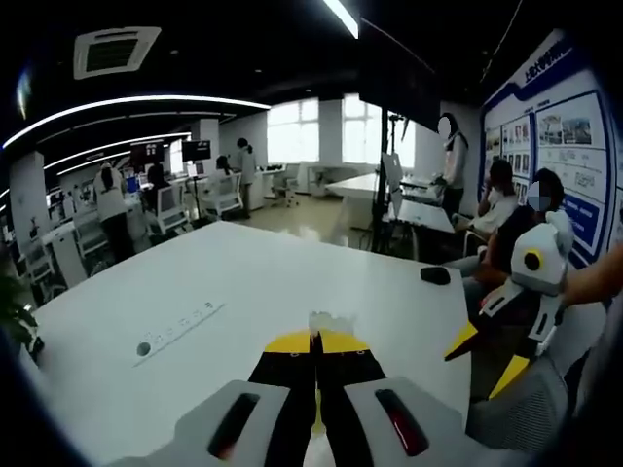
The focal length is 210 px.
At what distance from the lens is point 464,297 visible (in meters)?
0.444

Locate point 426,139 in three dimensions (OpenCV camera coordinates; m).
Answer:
(2.322, -1.961, 3.527)

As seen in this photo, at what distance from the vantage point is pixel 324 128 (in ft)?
15.014

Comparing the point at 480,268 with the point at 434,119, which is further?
the point at 480,268

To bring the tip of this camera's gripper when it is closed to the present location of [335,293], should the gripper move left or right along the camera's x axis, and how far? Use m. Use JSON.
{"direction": "right", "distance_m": 0.054}

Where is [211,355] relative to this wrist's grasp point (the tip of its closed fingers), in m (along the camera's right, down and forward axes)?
(-0.198, 0.186, 0.188)

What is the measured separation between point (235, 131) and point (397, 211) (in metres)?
6.514

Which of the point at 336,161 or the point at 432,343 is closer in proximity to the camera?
the point at 432,343

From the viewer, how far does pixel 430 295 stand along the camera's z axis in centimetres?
47.6

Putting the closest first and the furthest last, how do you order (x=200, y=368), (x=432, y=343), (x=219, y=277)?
(x=200, y=368), (x=432, y=343), (x=219, y=277)

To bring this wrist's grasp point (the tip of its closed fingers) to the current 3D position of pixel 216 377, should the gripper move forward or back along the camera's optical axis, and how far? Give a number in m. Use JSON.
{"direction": "forward", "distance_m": 0.143}

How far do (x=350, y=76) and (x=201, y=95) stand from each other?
3.148 meters

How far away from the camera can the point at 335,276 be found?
0.588 metres

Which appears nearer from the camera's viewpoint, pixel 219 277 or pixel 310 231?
pixel 219 277

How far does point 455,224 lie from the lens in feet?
4.984

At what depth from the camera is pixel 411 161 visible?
3836 mm

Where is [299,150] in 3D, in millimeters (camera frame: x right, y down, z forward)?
(-417, -2164, 5048)

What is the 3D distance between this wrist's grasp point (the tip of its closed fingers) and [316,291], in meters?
0.411

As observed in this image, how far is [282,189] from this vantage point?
180.47 inches

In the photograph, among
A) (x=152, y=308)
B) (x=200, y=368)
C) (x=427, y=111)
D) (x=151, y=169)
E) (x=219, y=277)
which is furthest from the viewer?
(x=151, y=169)

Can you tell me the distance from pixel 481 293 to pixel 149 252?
156.2 cm

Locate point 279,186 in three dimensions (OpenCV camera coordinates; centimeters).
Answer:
(-83.8, -111.9, 474.0)

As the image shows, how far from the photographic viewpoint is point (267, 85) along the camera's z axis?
371.2 cm

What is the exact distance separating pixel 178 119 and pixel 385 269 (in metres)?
7.228

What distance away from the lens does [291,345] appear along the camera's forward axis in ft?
0.285

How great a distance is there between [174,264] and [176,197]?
2172 millimetres

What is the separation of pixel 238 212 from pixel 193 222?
896mm
